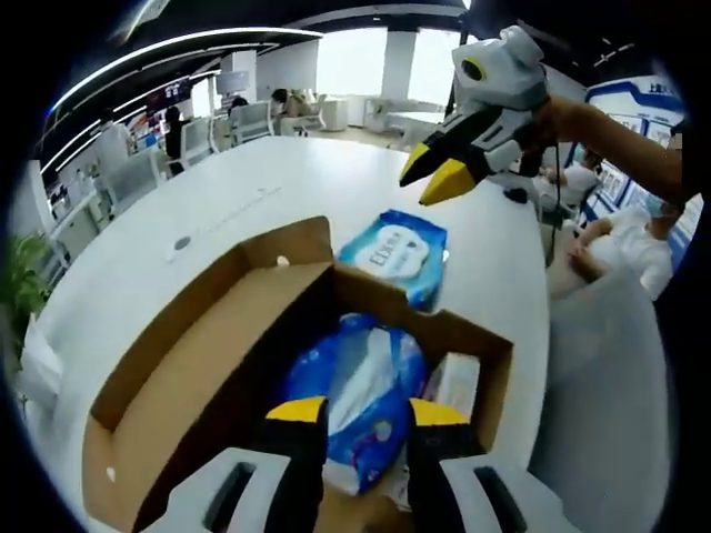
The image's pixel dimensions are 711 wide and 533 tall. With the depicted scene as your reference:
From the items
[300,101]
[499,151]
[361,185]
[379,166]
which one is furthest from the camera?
[300,101]

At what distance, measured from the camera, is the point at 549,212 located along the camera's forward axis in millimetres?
1216

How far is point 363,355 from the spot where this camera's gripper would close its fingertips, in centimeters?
4.7

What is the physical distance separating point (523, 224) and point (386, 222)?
1.223 feet

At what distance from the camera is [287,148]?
0.700m

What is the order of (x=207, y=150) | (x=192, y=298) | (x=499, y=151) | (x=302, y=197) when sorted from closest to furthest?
(x=499, y=151)
(x=192, y=298)
(x=302, y=197)
(x=207, y=150)

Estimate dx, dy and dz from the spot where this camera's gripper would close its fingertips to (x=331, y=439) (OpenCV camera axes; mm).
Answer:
(-22, 47, 9)

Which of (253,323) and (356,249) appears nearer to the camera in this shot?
(253,323)

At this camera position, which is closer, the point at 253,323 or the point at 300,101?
the point at 253,323

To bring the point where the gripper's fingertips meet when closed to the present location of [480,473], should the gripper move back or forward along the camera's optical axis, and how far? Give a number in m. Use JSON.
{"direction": "back", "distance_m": 0.076}

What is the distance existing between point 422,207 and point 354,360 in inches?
14.50

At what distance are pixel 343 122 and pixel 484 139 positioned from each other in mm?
4539

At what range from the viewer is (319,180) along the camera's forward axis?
498 mm

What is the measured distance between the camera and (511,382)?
0.702ft

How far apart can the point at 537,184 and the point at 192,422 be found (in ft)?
6.252

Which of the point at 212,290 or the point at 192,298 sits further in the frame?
the point at 212,290

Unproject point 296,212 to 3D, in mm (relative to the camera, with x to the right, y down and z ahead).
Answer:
(-131, -144, 397)

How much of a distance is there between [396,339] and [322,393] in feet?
0.225

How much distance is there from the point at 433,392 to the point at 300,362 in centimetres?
10.1

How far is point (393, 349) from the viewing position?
0.173m

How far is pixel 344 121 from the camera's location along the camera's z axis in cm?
350.9

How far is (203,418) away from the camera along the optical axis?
10.0 centimetres

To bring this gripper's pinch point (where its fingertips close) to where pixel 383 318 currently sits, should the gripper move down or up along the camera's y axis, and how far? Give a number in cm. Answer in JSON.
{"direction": "up", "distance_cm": 2.9}

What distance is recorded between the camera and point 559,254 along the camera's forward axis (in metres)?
0.755

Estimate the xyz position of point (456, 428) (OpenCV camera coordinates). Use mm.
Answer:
(34, 52, 75)

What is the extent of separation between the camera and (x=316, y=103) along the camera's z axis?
2.493 metres

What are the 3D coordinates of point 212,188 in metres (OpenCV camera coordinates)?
(-0.419, -0.280, 0.487)
